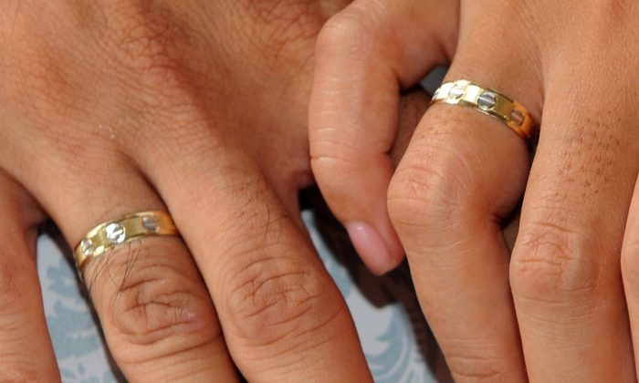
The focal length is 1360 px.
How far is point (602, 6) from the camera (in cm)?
24.9
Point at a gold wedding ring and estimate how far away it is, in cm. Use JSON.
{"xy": [122, 233], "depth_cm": 26.5}
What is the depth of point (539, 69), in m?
0.253
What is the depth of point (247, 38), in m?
0.290
